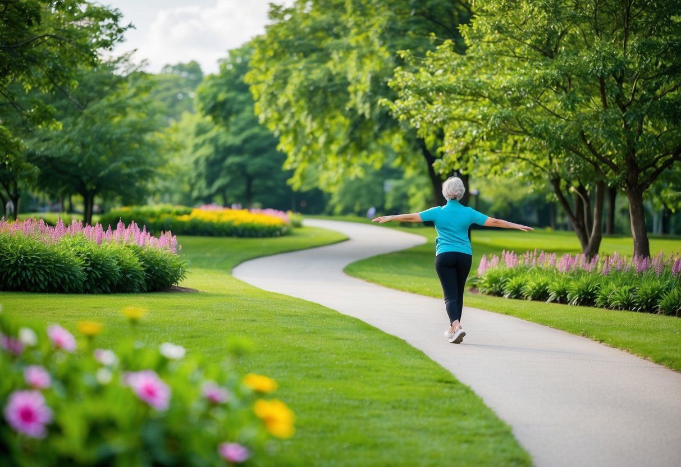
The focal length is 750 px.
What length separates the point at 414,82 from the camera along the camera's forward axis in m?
16.8

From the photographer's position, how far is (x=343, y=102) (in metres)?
26.0

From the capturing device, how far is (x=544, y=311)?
40.3 ft

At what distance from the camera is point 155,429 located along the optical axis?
304 centimetres

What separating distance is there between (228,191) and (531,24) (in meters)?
45.4

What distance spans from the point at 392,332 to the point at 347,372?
118 inches

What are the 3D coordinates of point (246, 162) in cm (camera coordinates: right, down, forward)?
(-707, -532, 5647)

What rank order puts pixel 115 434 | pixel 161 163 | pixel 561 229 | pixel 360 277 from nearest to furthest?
pixel 115 434 < pixel 360 277 < pixel 161 163 < pixel 561 229

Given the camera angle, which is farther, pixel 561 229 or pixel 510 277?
pixel 561 229

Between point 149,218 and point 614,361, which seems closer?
point 614,361

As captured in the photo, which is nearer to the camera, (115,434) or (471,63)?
(115,434)

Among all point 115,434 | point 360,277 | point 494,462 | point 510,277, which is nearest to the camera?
point 115,434

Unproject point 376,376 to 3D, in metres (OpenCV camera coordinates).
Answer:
(0.32, 1.27, 6.68)

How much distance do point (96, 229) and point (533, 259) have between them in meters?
9.31

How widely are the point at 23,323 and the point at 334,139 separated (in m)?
23.2

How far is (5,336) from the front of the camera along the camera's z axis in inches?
144

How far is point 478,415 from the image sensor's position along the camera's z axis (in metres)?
5.59

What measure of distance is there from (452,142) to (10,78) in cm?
992

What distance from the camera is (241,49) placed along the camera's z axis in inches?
1955

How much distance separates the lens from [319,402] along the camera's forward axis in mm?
5688

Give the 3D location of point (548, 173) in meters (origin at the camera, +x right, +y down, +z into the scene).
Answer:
(5.27, -1.53, 19.06)

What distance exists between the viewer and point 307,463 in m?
4.37

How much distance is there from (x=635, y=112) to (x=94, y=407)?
40.9 feet
